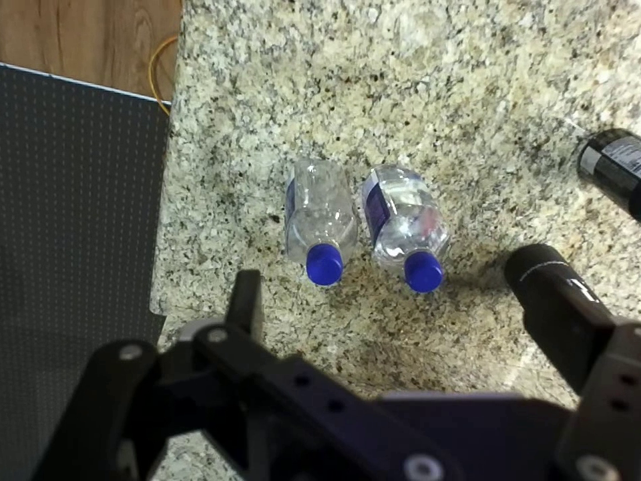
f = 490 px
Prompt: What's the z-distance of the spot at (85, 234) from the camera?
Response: 152.8 centimeters

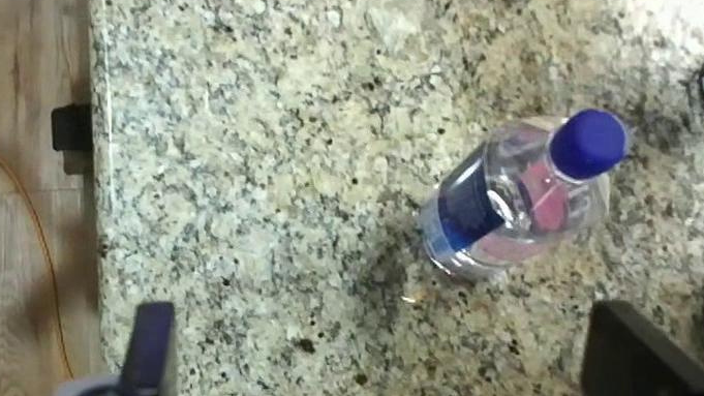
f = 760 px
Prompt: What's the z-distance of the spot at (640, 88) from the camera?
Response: 60.3 centimeters

